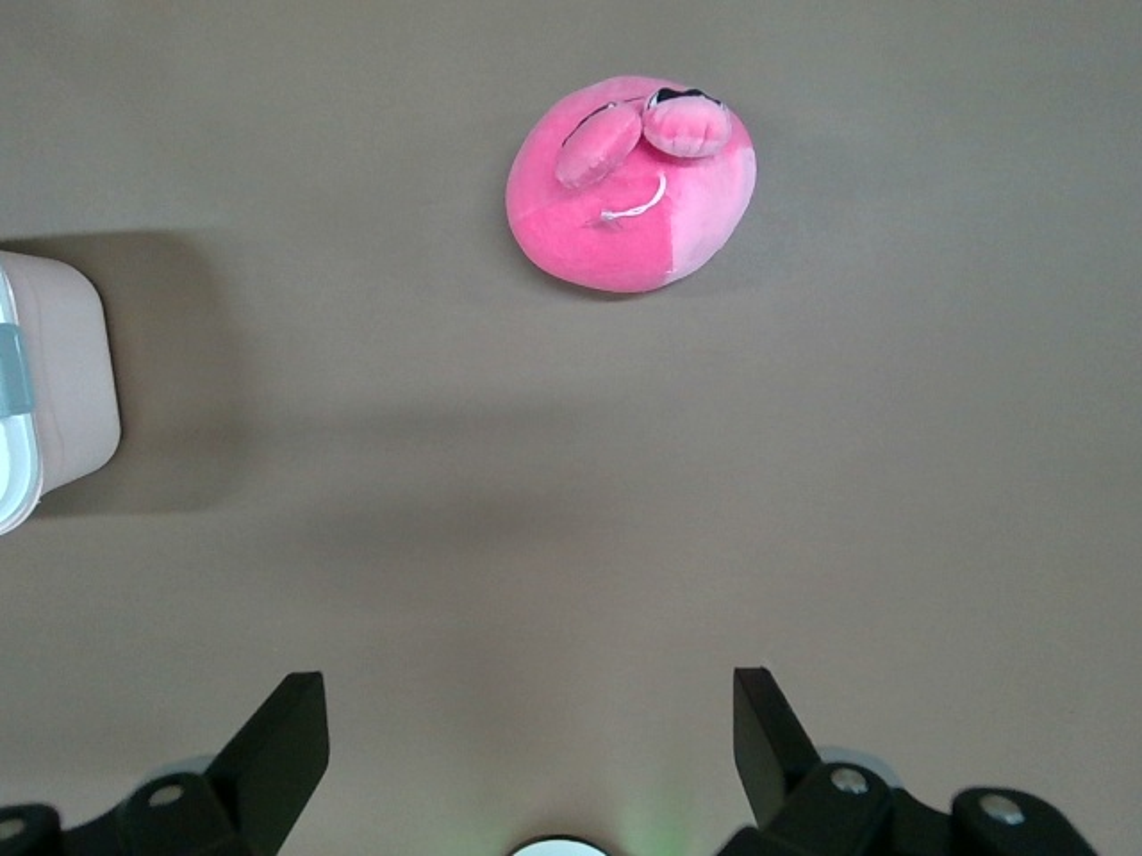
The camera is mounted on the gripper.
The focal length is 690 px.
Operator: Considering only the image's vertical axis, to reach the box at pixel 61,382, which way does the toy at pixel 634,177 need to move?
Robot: down
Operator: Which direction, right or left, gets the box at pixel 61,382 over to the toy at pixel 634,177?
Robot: right
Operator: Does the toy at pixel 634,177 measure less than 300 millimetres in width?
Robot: yes
